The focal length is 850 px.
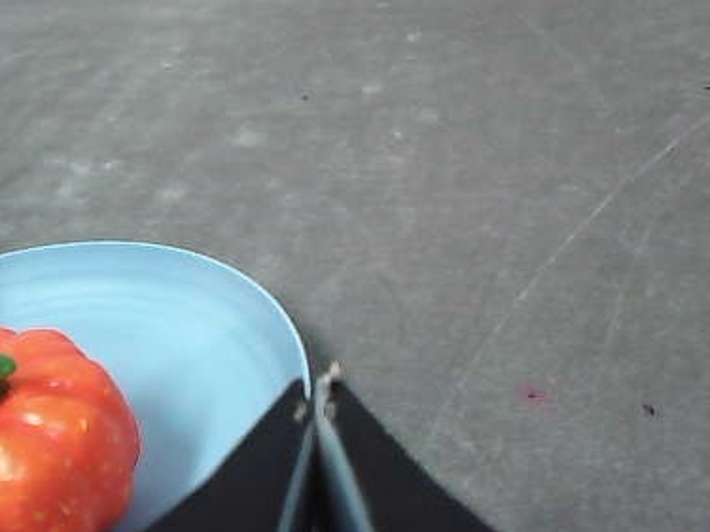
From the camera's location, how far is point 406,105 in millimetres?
485

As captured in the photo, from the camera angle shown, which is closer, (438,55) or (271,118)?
(271,118)

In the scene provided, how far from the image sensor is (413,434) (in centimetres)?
28.5

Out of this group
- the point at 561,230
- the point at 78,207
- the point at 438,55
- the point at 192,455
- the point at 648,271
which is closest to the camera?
the point at 192,455

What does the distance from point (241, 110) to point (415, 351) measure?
0.236 meters

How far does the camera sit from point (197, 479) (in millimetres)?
275

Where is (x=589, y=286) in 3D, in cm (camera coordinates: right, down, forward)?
(9.1, 0.8, 33.9)

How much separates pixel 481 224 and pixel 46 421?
0.216 metres

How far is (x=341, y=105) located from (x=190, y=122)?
0.292 feet

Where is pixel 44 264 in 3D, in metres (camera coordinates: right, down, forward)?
(-0.128, -0.001, 0.348)

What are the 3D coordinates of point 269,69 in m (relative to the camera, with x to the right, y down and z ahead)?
(-0.055, -0.128, 0.546)

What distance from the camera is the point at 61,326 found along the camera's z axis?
33.8cm

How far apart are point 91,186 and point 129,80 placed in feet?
0.454

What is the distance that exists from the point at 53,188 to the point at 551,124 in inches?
10.36

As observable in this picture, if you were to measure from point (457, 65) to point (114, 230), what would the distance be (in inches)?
9.43

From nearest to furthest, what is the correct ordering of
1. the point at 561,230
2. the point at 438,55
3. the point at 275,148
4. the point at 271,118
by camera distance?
the point at 561,230 → the point at 275,148 → the point at 271,118 → the point at 438,55

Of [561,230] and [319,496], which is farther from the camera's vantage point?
[561,230]

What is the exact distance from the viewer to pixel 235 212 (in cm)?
40.7

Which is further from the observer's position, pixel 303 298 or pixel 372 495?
pixel 303 298

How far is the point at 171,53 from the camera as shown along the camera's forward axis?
1.915 ft

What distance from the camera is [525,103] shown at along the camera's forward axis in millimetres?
473

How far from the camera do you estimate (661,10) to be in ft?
1.844

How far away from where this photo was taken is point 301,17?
0.617m
